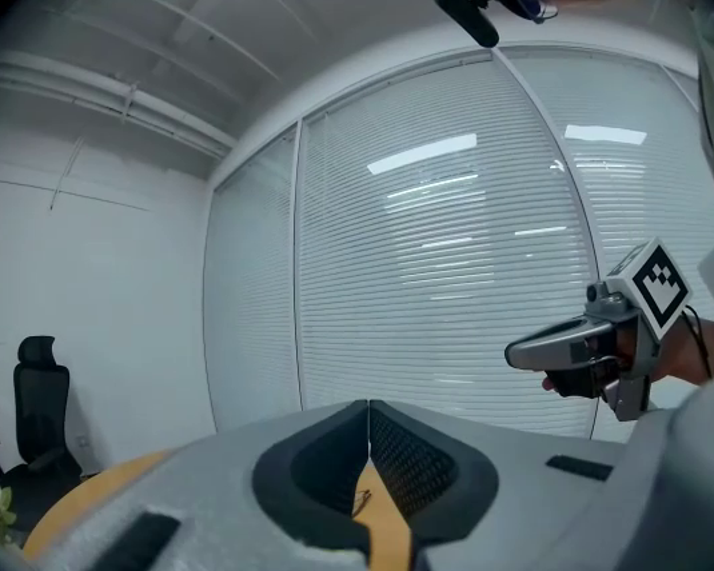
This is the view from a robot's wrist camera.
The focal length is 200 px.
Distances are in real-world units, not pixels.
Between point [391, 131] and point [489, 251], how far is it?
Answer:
0.668 metres
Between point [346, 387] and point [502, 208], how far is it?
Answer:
0.841 metres
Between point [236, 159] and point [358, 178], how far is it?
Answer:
1.327 metres
